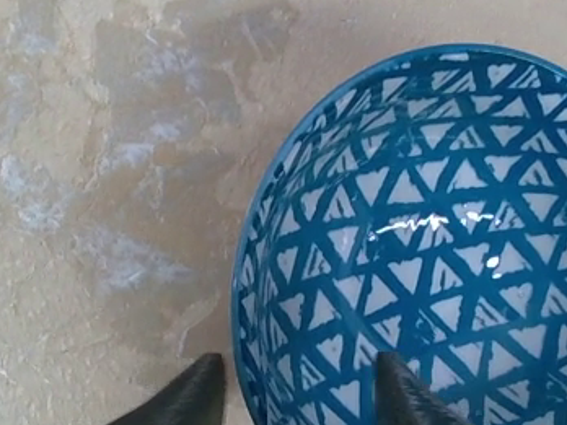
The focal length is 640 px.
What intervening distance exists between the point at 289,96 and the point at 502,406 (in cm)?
10.9

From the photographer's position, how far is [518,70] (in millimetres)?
147

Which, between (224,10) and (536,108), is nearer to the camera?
(536,108)

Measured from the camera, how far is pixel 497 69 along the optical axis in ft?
0.482

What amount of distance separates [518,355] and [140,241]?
11.2 cm

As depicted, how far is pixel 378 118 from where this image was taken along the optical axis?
15.9 cm

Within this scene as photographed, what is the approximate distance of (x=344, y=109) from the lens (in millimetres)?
139

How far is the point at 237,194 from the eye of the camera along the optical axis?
0.610 feet

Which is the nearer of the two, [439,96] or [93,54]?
[439,96]

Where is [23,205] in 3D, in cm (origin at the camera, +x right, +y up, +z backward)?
(-6.8, 0.1, -17.2)

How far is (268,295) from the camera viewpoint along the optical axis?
0.158m

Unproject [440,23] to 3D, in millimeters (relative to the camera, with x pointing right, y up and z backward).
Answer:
(51, 60, -204)

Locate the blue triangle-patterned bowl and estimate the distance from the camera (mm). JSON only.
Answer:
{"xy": [489, 238], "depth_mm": 185}

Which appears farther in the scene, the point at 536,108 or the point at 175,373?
the point at 175,373

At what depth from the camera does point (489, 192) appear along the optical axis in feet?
0.601

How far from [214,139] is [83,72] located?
0.126 feet

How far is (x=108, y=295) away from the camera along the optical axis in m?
0.176

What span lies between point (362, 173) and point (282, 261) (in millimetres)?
33
